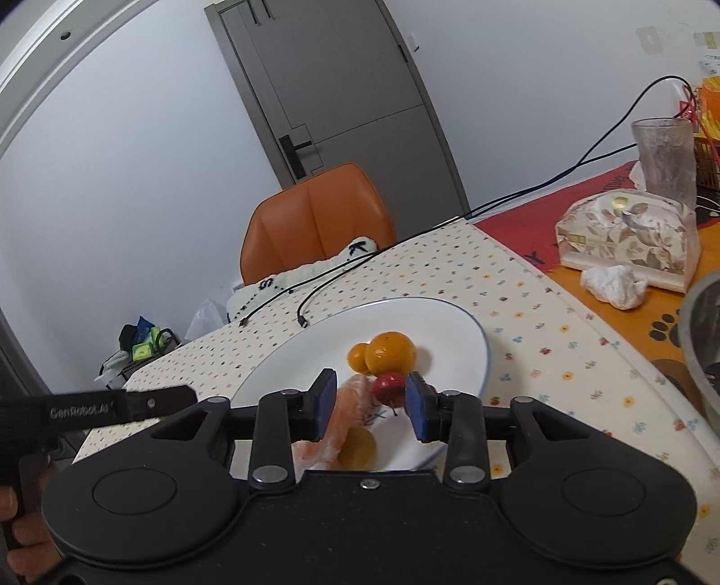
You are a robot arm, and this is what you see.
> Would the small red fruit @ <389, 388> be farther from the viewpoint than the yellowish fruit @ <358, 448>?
Yep.
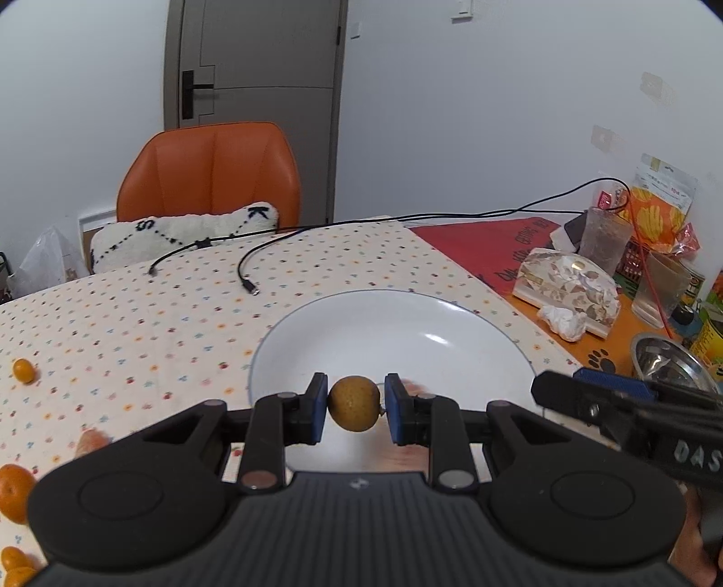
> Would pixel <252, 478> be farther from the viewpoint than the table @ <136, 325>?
Nope.
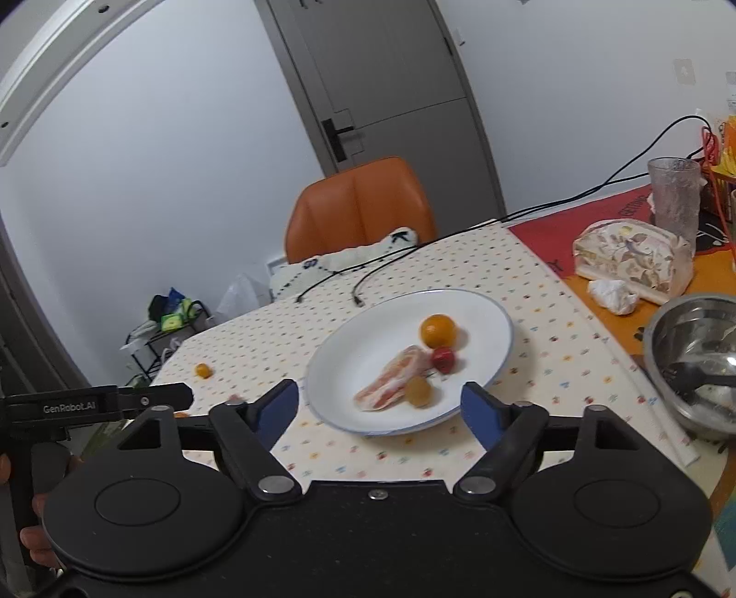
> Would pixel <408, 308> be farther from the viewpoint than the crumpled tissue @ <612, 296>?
Yep.
